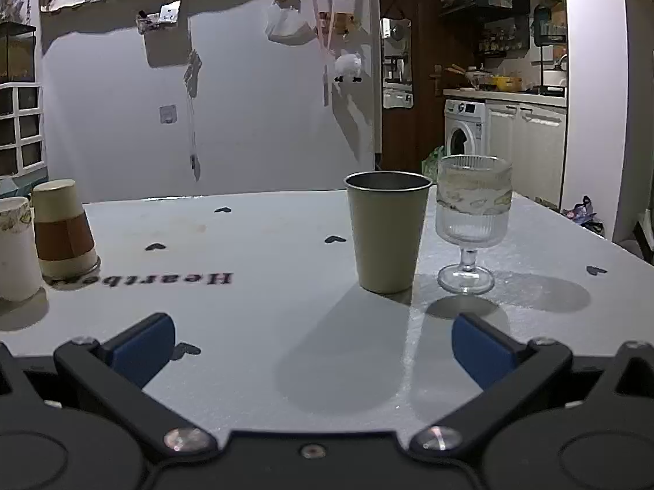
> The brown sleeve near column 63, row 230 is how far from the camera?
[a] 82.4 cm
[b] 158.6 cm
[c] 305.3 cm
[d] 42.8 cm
[d]
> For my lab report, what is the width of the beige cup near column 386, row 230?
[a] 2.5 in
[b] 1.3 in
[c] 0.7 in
[a]
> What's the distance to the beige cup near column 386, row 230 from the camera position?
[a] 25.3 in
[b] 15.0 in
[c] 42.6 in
[b]
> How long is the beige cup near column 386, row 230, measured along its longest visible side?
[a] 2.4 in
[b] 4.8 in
[b]
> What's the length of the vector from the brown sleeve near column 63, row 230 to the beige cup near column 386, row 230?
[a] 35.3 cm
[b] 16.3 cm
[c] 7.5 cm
[a]
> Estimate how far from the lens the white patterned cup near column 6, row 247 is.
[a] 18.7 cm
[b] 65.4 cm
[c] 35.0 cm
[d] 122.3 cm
[c]
